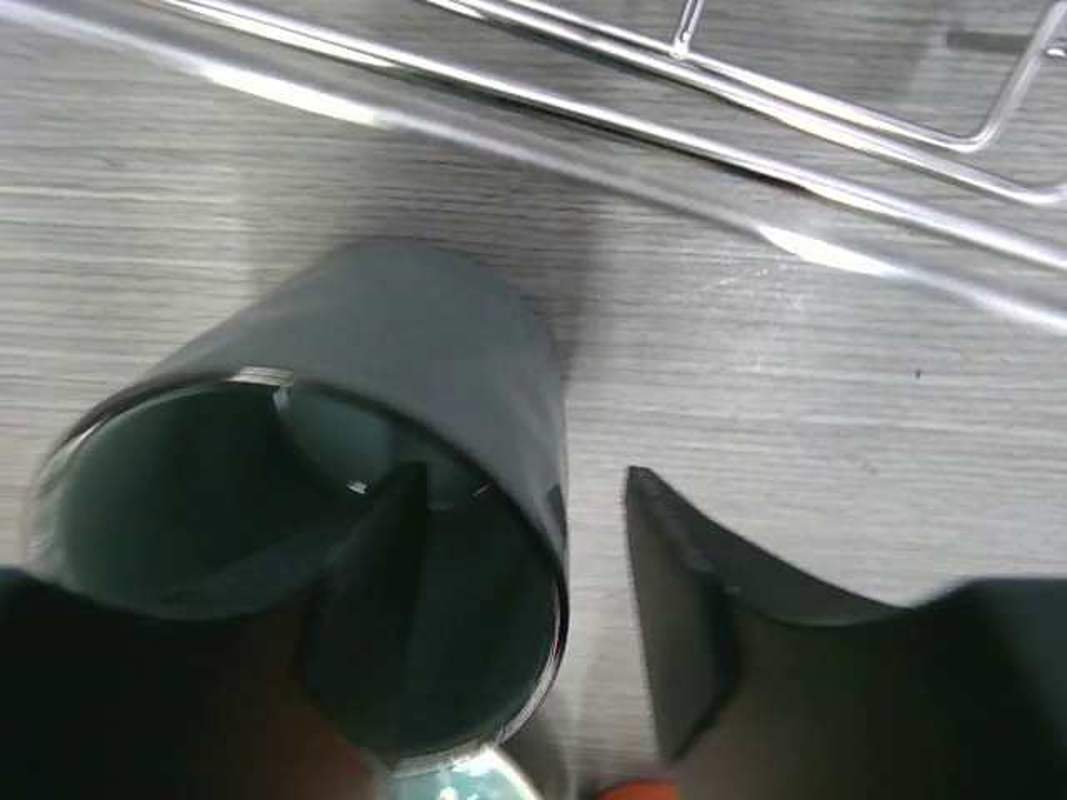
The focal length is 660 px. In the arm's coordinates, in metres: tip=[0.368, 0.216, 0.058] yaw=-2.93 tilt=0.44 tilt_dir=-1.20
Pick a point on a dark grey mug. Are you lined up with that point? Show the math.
Dark grey mug: at (202, 495)
Where the gripper would land: (537, 400)
Error right in the picture ≈ -0.068 m
Error up in the picture ≈ 0.001 m
Picture right, in the arm's axes = (cos(yaw), sin(yaw)) = (cos(-2.93), sin(-2.93)) = (-0.978, -0.210)
Picture up, in the arm's axes = (-sin(yaw), cos(yaw)) = (0.210, -0.978)
Move = error right × picture right + error up × picture up = -0.068 × (-0.978, -0.210) + 0.001 × (0.210, -0.978) = (0.067, 0.013) m
Goal = tip + move = (0.368, 0.216) + (0.067, 0.013) = (0.435, 0.229) m
Length of the move = √(0.067² + 0.013²) = 0.068 m
Lined up (within 0.02 m)? 0.068 ≥ 0.02, so no
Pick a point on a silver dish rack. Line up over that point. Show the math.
Silver dish rack: at (164, 32)
Where the gripper would land: (537, 400)
Error right in the picture ≈ -0.086 m
Error up in the picture ≈ 0.092 m
Picture right, in the arm's axes = (cos(yaw), sin(yaw)) = (cos(-2.93), sin(-2.93)) = (-0.978, -0.210)
Picture up, in the arm's axes = (-sin(yaw), cos(yaw)) = (0.210, -0.978)
Move = error right × picture right + error up × picture up = -0.086 × (-0.978, -0.210) + 0.092 × (0.210, -0.978) = (0.103, -0.072) m
Goal = tip + move = (0.368, 0.216) + (0.103, -0.072) = (0.471, 0.144) m
Length of the move = √(0.103² + (-0.072)²) = 0.126 m
Lined up before moving (within 0.02 m)? 0.126 ≥ 0.02, so no
